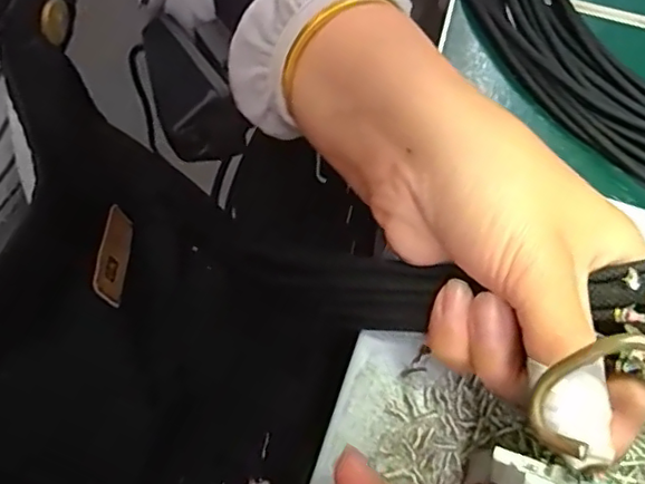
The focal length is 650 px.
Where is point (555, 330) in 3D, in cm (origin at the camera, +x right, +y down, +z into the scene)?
(6.2, 2.4, 16.7)

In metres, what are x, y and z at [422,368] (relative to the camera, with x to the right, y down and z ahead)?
(0.036, 0.045, 0.228)

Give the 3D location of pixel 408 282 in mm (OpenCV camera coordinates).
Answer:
(29, 13, 211)

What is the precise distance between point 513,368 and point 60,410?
0.773 ft

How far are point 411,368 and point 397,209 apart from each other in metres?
0.062

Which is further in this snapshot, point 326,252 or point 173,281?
point 173,281

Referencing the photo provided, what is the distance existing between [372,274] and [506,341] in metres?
0.053

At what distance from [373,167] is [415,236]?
26 mm

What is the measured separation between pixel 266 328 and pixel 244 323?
0.047ft

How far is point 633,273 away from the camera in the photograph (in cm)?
18.4

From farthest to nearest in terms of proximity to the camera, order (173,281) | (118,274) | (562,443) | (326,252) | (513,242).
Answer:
(173,281) > (118,274) > (326,252) > (513,242) > (562,443)

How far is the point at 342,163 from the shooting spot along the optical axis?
0.224 meters

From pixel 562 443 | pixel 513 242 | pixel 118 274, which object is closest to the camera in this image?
pixel 562 443

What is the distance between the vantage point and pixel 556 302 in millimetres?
170

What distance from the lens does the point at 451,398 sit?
222mm

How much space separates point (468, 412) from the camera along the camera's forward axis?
0.220m

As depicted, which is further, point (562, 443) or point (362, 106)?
point (362, 106)

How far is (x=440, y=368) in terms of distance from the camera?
0.227m

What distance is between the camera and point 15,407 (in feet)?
1.057

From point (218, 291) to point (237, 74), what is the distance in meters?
0.218

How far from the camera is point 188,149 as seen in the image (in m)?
0.258

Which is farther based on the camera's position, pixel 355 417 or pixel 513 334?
pixel 355 417

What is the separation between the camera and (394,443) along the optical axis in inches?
8.56
